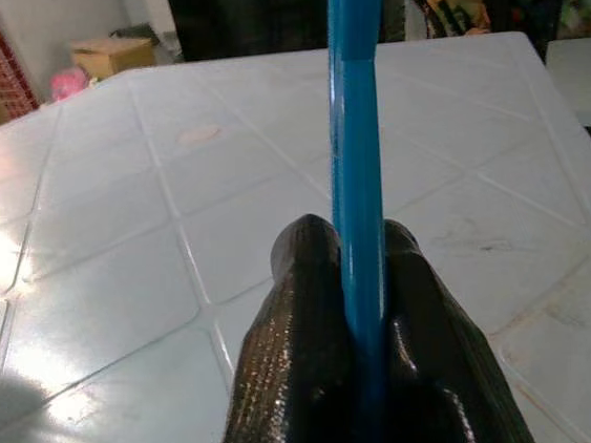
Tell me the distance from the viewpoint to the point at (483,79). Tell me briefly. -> Maybe 509 mm.
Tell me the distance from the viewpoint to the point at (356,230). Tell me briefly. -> Maybe 67 mm.
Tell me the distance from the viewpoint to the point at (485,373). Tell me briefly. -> Maybe 58 mm.
